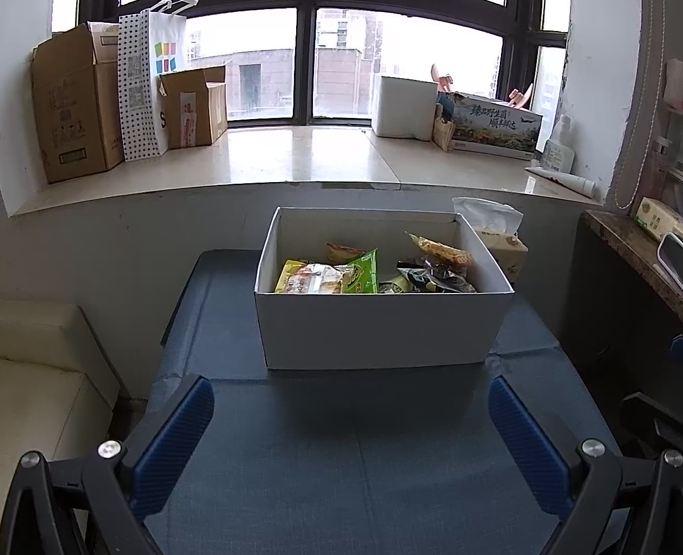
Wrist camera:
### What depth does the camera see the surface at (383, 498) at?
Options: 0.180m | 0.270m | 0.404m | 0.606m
0.270m

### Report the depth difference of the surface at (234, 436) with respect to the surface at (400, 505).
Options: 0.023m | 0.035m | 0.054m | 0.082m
0.054m

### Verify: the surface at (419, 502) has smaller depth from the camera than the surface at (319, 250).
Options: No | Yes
Yes

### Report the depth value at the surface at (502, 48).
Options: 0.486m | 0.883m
0.883m

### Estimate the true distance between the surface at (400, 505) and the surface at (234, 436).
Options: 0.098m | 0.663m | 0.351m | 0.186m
0.186m

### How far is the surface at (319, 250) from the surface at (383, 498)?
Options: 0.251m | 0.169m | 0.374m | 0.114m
0.374m

